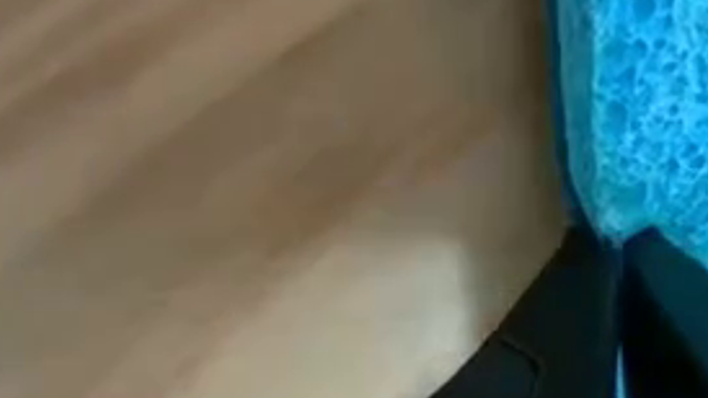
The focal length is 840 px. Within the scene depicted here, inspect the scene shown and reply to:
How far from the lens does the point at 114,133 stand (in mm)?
87

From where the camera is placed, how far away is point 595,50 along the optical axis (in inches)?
3.38

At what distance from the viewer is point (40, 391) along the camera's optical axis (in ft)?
0.314

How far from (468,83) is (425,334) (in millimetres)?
34

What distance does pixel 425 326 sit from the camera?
111 millimetres

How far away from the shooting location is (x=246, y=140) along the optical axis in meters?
0.092

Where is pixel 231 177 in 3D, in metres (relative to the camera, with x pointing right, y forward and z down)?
(-0.012, 0.093, -0.003)

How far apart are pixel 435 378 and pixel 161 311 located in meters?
0.038

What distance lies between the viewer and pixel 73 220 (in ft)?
0.293

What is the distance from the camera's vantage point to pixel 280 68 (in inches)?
3.54

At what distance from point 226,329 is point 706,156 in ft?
0.192

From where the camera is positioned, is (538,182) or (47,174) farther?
(538,182)

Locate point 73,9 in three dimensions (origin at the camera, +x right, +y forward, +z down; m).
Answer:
(-0.024, 0.081, -0.017)

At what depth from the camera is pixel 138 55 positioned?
8.5 cm

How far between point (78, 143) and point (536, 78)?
0.166 ft

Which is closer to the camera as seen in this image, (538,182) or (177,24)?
(177,24)

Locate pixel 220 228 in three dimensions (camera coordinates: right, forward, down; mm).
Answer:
(-13, 95, 3)

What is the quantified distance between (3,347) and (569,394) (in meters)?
0.058

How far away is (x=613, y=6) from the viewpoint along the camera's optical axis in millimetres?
83

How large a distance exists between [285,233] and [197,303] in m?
0.012
